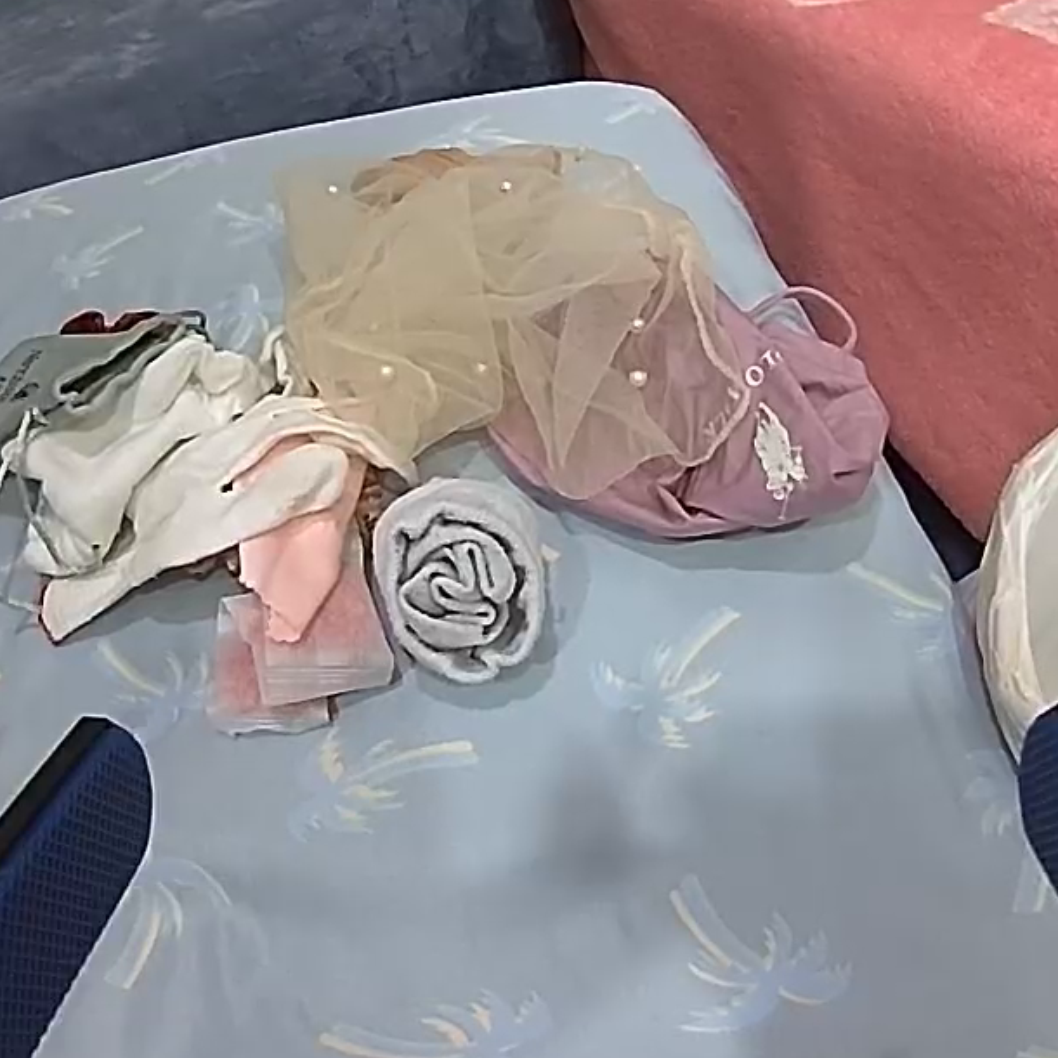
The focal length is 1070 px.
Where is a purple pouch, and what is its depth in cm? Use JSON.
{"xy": [718, 420], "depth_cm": 33.3}
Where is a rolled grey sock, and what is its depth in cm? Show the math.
Pixel: (460, 594)
Edge pixels: (425, 482), (496, 679)
Apparent size = √((496 − 425)² + (679 − 482)²) = 209 px
Actual size ≈ 6.1 cm
Distance from the camera = focal length × actual size / apparent size = 1070 × 6.1 / 209 = 31.2 cm
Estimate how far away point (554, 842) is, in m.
0.279
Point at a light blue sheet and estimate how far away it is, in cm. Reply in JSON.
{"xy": [493, 1012], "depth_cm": 24.5}
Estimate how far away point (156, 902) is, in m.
0.267
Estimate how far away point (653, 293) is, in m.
0.339
